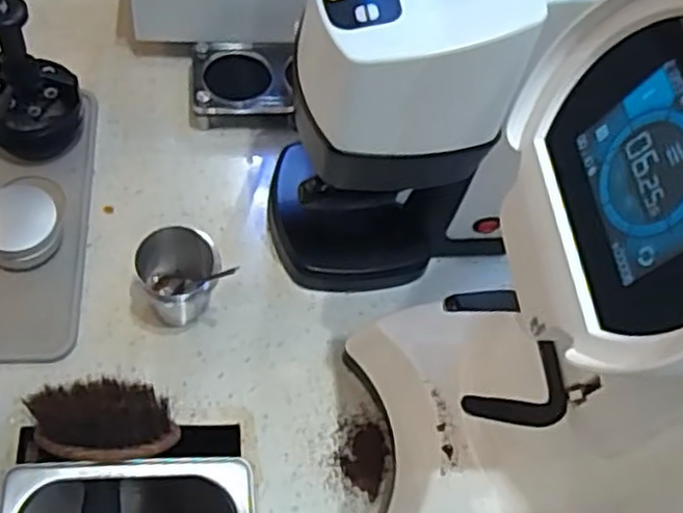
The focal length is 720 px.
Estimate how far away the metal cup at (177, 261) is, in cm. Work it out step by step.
Edges: (177, 225), (177, 327)
Real span parallel to the image plane ~ 7.8 cm
Span in the image = 327 - 225 = 102 px
Depth = focal length * real span / span in the image = 720 * 7.8 / 102 = 55.1 cm
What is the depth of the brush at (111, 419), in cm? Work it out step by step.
Edges: (34, 429), (170, 411)
Real span parallel to the image plane ~ 9.3 cm
Span in the image = sqrt((170 - 34)**2 + (429 - 411)**2) = 137 px
Depth = focal length * real span / span in the image = 720 * 9.3 / 137 = 48.9 cm
